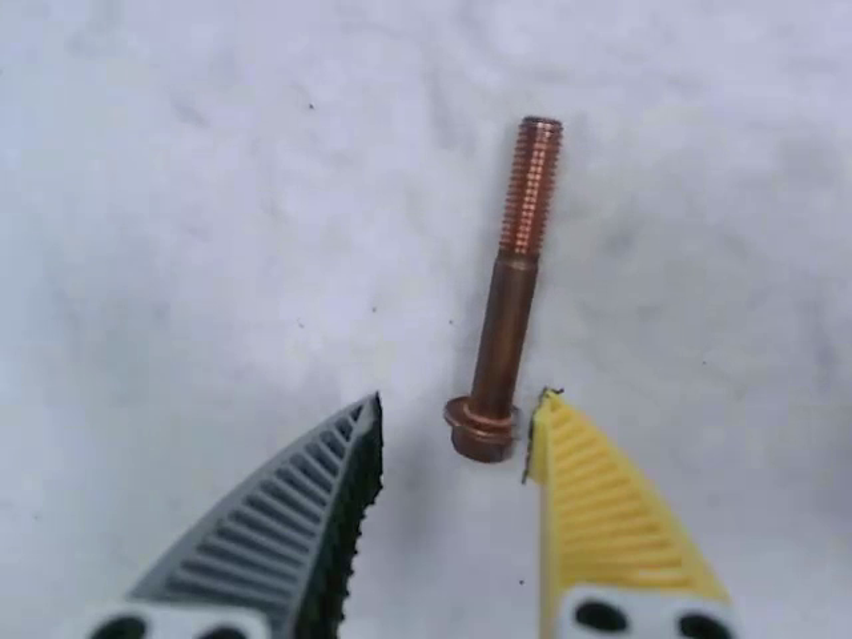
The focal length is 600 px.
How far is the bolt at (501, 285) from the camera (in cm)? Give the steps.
True size ≈ 7.1 cm
Endpoints: (473, 459), (529, 118)
Apparent size = sqrt((529 - 473)^2 + (459 - 118)^2) = 346 px
Depth = focal length * true size / apparent size = 600 * 7.1 / 346 = 12.3 cm
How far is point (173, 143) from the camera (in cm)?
12.2
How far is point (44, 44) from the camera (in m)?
0.117
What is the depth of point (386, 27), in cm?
11.2
